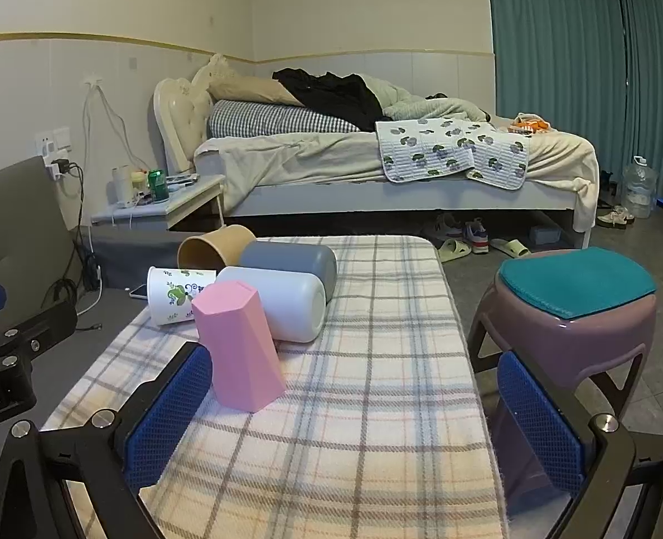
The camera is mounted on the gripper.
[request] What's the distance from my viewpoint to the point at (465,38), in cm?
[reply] 225.3cm, roughly.
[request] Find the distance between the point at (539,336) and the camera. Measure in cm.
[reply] 41.0cm from the camera.
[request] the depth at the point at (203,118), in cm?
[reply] The camera is 161.4cm from the point at (203,118).
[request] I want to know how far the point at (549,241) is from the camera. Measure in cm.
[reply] About 158.9cm from the camera.
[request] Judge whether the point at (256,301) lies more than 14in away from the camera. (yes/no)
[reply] No
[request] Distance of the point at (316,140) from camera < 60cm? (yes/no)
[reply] No
